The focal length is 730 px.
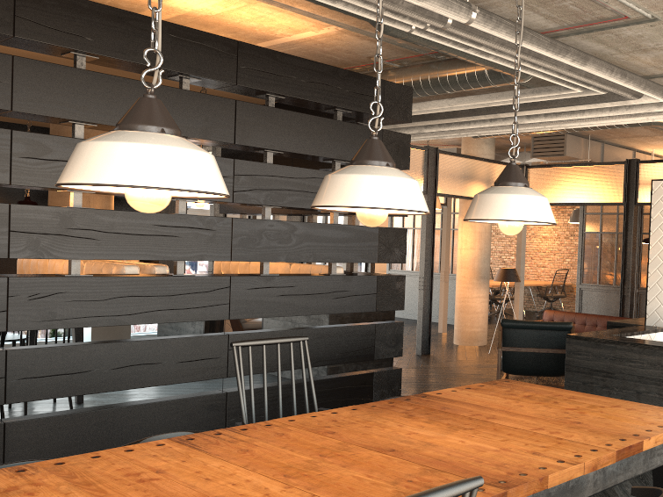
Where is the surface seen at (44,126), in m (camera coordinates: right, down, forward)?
(-3.25, -1.45, 10.32)

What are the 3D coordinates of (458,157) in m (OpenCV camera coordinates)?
(1.70, -1.26, 10.08)

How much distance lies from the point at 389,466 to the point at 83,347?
9.69ft

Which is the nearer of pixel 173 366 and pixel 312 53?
pixel 173 366

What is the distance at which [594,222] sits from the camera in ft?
36.2

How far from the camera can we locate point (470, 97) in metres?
6.44

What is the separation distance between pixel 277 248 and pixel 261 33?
1976mm

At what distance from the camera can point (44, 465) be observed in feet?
7.90

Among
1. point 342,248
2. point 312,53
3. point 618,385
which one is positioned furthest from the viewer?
point 312,53

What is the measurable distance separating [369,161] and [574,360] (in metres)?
3.48

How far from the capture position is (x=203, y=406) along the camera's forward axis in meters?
5.19

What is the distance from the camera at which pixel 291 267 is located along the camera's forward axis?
6.58 metres

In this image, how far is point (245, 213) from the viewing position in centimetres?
756

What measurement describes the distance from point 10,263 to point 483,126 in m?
6.00

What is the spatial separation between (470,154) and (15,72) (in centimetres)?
703

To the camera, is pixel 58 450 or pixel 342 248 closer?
pixel 58 450

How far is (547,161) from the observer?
11055 mm

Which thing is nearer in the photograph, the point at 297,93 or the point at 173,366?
the point at 173,366

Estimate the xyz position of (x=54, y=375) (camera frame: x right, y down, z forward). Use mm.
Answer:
(-1450, 709, 4704)

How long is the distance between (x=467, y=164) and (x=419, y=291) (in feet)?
6.34

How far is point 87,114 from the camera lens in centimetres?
476

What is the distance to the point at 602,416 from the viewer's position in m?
2.76

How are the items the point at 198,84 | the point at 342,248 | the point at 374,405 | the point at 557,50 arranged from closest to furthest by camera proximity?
the point at 374,405 → the point at 557,50 → the point at 198,84 → the point at 342,248
